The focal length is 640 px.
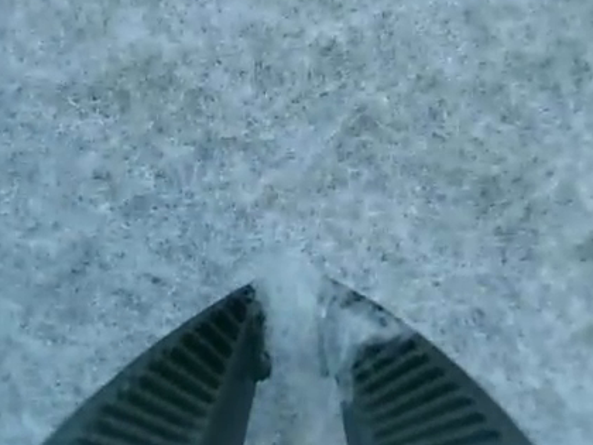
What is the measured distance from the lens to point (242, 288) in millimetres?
130

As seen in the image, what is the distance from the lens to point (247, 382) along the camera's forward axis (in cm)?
11.7

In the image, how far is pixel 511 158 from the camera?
13.1 centimetres

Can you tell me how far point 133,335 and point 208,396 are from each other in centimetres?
4.0

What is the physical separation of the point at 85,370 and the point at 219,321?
1.47 inches

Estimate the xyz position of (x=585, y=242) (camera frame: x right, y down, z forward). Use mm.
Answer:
(58, 4, 129)

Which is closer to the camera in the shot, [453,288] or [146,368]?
[146,368]

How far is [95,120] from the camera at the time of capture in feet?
0.451

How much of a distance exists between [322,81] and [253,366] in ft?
0.197

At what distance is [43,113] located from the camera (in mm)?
139

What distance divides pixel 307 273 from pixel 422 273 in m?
0.024

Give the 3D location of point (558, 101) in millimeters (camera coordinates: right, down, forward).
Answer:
(54, -25, 131)

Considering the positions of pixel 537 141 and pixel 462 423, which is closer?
pixel 462 423

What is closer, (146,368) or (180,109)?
(146,368)

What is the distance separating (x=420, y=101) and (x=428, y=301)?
0.041 metres

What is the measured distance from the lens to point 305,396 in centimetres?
12.6

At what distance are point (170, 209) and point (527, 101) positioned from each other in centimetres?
7.8

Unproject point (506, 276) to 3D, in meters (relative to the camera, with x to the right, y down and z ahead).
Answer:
(0.042, 0.011, 0.130)

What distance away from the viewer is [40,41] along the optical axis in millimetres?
139

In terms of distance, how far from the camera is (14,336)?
0.136m

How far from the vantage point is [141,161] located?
13.6cm
